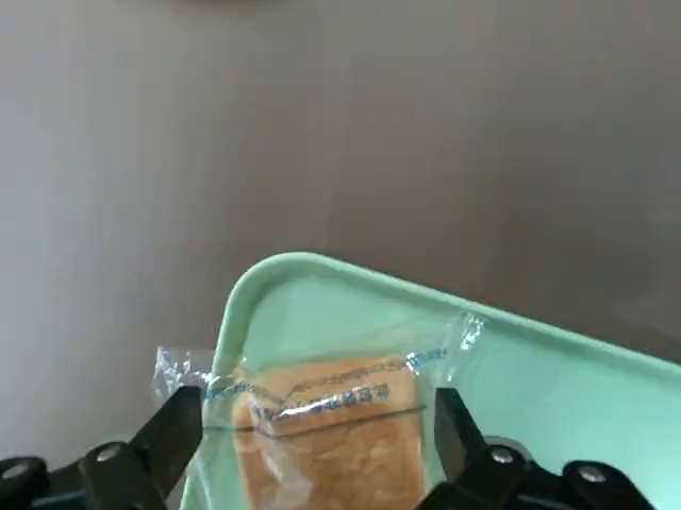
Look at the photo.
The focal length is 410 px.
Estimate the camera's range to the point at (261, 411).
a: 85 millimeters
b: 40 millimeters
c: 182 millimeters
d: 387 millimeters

c

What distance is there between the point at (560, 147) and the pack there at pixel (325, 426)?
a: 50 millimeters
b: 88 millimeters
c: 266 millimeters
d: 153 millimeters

d

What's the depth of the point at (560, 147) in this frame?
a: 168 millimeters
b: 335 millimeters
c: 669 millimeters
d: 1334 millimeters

a

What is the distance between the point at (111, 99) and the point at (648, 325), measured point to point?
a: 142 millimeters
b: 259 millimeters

b

